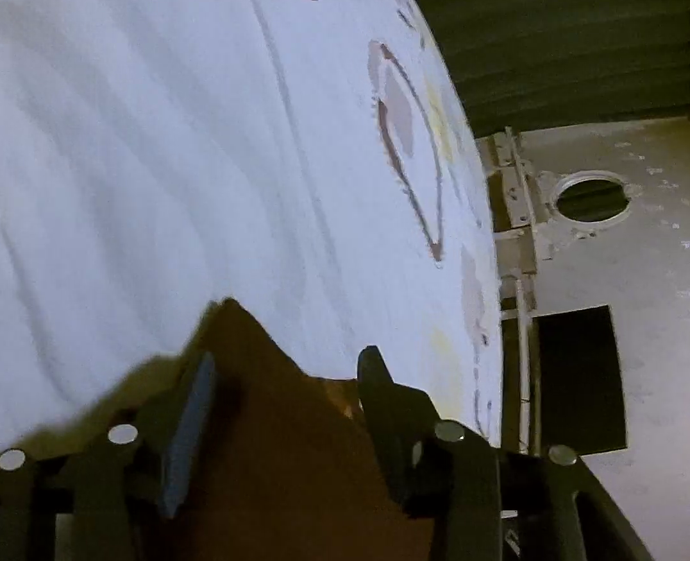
Question: Estimate the real-world distance between the spot at (520, 167) and the patterned bedsheet located at (102, 97). Give it in m. Round it.
Answer: roughly 2.7 m

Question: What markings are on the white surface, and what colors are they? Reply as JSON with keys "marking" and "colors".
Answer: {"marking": "leaf- or petal-like outlined shape with faint patches around it", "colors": ["reddish-brown", "pale purple", "yellow"]}

Question: So how far away from us is the patterned bedsheet located at (102, 97) in this picture (m)? Round it.
Answer: roughly 0.1 m

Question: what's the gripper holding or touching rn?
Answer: It looks like it's at a piece of dark reddish-brown material between its jaws, though I can't tell if they're actually gripping it.

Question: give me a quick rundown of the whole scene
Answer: A dark two-jaw gripper is over a reddish-brown piece of material with a pointed corner, next to a large, wrinkled, white fabric-like surface. Off to the right is a pale panel with a round hole and a dark rectangular area, and the top right corner is dark.

Question: Need to know if the spot at (229, 382) is further from the camera than the spot at (128, 115). (yes/no)
Answer: yes

Question: Distance of the dark rectangular panel located at (578, 379) from the lens (m)? Round it.
Answer: roughly 1.7 m

